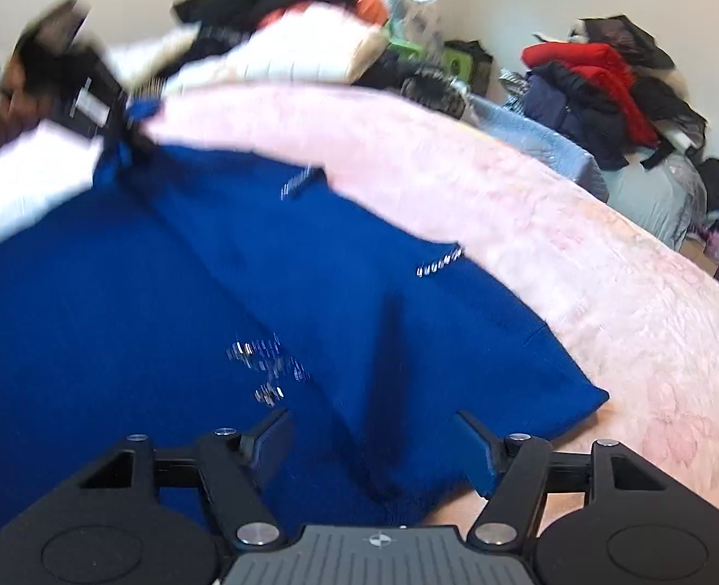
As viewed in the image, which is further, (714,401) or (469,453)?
(714,401)

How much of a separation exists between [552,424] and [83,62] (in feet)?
1.49

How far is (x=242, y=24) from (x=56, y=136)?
0.65 meters

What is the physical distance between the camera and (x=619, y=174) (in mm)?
1348

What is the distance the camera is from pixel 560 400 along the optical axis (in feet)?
0.70

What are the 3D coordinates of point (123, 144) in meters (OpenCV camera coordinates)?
(-0.211, -0.136, 0.300)

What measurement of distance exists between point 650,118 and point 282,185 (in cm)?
162.5

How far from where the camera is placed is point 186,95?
0.71m

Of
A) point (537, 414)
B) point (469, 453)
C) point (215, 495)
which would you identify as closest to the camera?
point (215, 495)

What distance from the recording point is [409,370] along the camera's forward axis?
8.75 inches

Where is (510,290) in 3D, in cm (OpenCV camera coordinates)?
(11.8, -0.3, 30.0)

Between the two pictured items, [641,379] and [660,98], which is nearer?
[641,379]

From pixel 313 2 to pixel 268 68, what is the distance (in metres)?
0.33

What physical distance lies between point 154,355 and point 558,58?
1.82 m

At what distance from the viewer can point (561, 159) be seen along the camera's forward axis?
734 millimetres

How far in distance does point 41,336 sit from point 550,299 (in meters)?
0.39

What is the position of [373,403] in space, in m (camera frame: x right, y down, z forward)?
(0.007, 0.057, 0.202)

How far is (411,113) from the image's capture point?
0.67 metres

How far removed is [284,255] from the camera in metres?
0.29

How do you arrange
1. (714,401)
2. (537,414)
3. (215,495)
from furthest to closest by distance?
(714,401) → (537,414) → (215,495)

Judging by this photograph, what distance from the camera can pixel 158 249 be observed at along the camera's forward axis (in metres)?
0.29

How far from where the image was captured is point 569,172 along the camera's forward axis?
2.344 ft

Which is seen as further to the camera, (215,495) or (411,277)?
(411,277)
